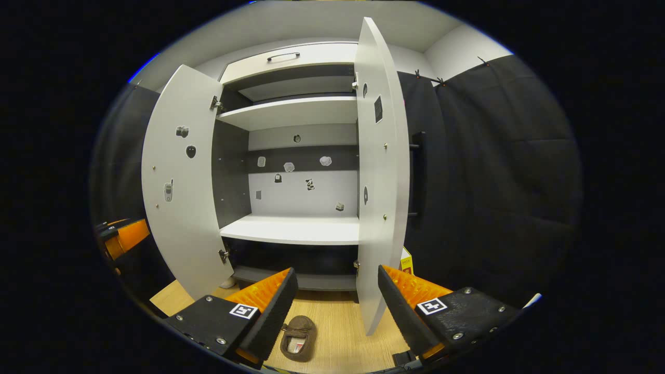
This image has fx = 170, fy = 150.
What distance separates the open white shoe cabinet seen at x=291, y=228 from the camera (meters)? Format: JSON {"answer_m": 0.548}
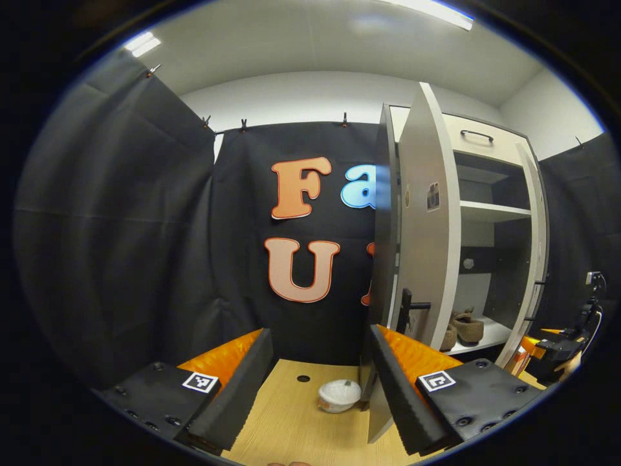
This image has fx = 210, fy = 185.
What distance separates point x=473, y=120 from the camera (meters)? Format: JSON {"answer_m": 0.396}
